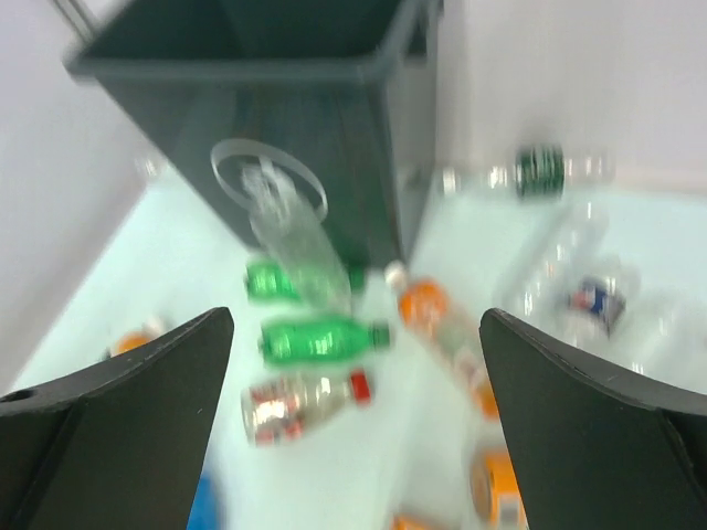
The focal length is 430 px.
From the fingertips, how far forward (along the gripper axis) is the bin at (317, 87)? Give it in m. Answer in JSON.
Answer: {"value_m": 0.230}
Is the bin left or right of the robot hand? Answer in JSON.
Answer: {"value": "left"}
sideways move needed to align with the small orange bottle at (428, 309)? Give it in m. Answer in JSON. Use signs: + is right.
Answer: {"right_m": 0.081}
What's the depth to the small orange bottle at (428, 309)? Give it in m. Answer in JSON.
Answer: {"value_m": 0.500}
